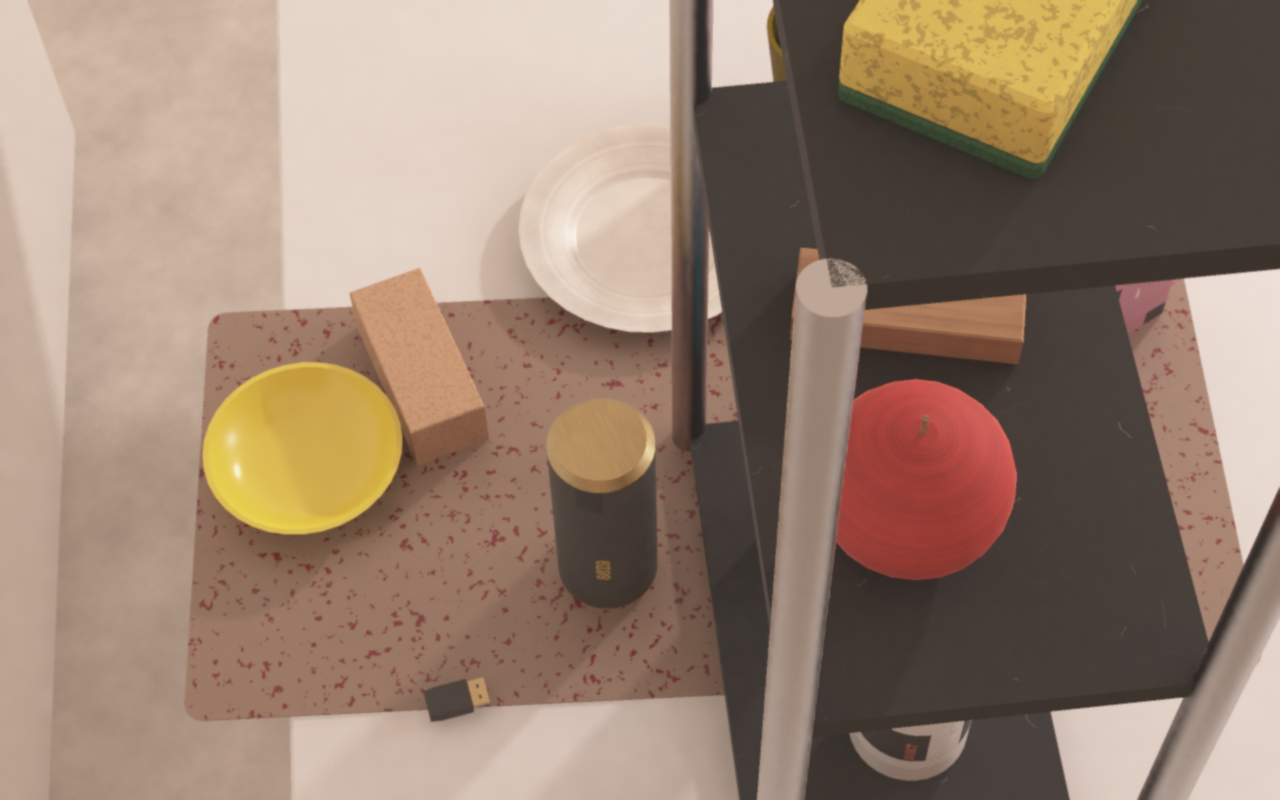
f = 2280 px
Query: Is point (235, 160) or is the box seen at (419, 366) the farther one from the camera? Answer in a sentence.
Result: Between point (235, 160) and the box seen at (419, 366), the more distant from the lens is point (235, 160).
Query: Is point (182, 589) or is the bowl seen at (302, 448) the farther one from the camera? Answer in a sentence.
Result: Between point (182, 589) and the bowl seen at (302, 448), the more distant from the lens is point (182, 589).
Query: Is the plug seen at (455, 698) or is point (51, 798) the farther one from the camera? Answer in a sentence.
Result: Between the plug seen at (455, 698) and point (51, 798), the more distant from the lens is point (51, 798).
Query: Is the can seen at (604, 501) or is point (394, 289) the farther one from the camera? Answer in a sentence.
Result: Between the can seen at (604, 501) and point (394, 289), the more distant from the lens is point (394, 289).
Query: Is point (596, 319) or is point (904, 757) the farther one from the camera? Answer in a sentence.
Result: Between point (596, 319) and point (904, 757), the more distant from the lens is point (596, 319).
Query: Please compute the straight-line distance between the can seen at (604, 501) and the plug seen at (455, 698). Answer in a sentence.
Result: Going straight from the can seen at (604, 501) to the plug seen at (455, 698) covers 0.15 meters.
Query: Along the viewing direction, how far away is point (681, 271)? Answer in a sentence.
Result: Measured from the camera, point (681, 271) is 1.11 meters away.
